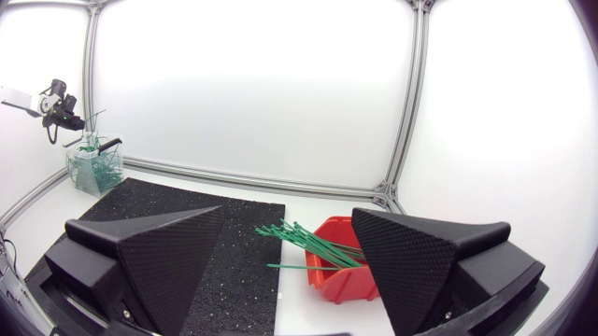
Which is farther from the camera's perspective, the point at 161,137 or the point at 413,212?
the point at 161,137

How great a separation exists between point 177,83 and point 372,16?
2.277 ft

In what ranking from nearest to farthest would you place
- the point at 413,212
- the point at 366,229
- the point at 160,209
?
the point at 366,229, the point at 160,209, the point at 413,212

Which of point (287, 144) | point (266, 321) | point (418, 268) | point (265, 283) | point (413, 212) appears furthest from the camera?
point (287, 144)

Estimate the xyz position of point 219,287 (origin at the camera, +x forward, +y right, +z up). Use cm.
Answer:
(34.0, -13.7, -25.1)

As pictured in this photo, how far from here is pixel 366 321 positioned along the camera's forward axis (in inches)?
11.77

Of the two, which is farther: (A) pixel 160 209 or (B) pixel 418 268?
(A) pixel 160 209

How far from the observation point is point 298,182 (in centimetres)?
74.3

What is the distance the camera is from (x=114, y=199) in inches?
19.70

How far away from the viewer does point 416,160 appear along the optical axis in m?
0.59

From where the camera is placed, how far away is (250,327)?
271 mm

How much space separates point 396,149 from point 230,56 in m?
0.64

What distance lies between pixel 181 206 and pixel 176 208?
0.02 metres

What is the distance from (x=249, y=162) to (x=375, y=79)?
51.2cm

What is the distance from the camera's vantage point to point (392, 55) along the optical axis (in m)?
0.58

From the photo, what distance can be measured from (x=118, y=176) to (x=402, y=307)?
0.84 metres

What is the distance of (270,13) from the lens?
548 millimetres

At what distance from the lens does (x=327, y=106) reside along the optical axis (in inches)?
25.88

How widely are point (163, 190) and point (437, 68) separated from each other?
941 millimetres

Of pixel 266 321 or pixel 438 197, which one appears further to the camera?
pixel 438 197

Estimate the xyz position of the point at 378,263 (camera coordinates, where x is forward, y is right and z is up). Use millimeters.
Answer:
(83, 41, -49)

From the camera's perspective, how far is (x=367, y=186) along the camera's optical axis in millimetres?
755

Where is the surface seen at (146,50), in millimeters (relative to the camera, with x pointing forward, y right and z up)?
(584, -537, 399)
